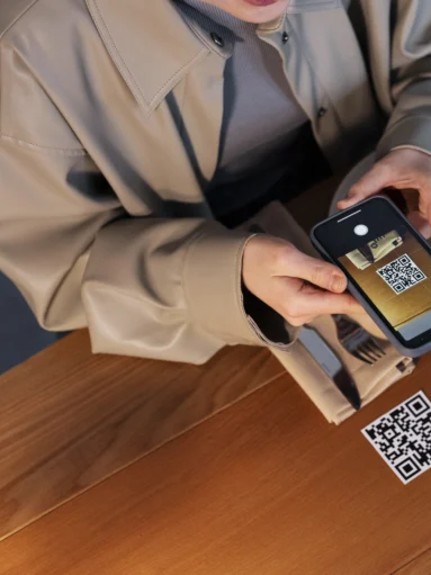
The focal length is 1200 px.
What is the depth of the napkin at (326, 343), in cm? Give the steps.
Edges: (239, 227), (378, 396)
Actual size ≈ 19.8 cm
Apparent size = √((378 - 239)² + (396 - 227)²) = 219 px
Depth = focal length · actual size / apparent size = 1200 · 19.8 / 219 = 108.5 cm
